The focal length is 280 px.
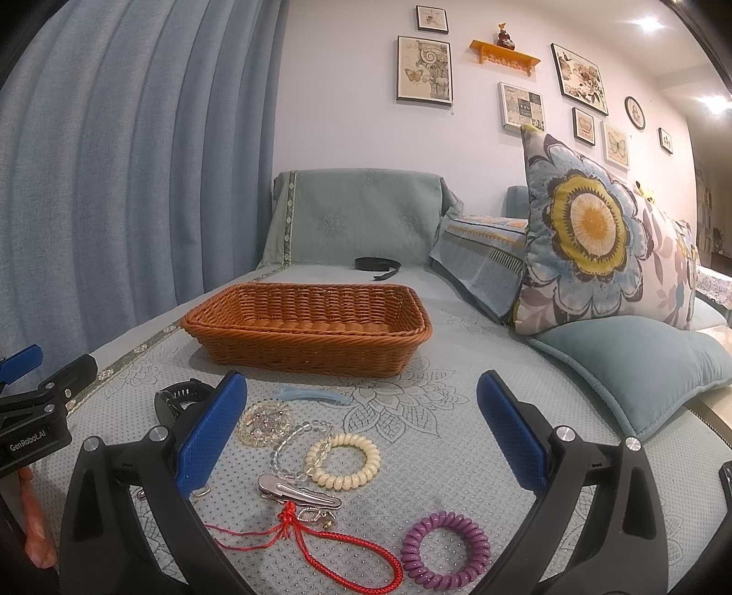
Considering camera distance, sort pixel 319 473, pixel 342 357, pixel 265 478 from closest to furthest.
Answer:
pixel 265 478 < pixel 319 473 < pixel 342 357

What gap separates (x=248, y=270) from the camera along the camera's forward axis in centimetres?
117.4

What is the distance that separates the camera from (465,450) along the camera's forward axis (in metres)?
0.195

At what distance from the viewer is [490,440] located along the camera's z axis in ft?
0.677

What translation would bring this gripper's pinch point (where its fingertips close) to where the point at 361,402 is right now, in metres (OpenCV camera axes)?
(-0.004, 0.066, 0.132)

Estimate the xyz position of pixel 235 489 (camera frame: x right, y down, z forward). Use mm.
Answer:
(-91, 134, 148)

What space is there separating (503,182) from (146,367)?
1628 millimetres

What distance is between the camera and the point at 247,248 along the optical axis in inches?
45.71

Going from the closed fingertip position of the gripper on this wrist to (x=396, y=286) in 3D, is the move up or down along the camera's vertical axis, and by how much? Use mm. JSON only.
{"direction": "up", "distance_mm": 53}

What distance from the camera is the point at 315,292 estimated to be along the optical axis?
1.442ft

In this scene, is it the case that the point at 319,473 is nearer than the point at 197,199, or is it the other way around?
the point at 319,473

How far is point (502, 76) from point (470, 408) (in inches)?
70.58

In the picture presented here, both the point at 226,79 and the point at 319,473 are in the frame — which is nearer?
the point at 319,473

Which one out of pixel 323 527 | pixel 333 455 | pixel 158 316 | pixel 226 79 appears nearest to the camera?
pixel 323 527

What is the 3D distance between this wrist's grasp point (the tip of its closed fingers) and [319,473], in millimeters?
104

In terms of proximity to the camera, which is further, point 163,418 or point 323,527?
point 163,418

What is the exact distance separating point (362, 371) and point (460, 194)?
4.300 ft

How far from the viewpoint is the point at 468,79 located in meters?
1.151

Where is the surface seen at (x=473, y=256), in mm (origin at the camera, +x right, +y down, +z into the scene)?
(313, -117, 766)

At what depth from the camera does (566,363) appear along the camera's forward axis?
0.326 meters

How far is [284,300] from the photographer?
0.442m

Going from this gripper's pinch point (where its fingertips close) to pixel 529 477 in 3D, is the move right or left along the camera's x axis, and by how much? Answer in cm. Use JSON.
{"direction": "right", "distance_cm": 4.4}

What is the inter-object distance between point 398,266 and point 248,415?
0.968 meters

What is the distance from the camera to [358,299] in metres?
0.438

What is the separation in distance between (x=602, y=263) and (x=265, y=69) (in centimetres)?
152.2

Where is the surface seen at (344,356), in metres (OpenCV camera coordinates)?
(-0.021, 0.060, 0.286)

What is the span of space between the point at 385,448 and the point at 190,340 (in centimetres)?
34.0
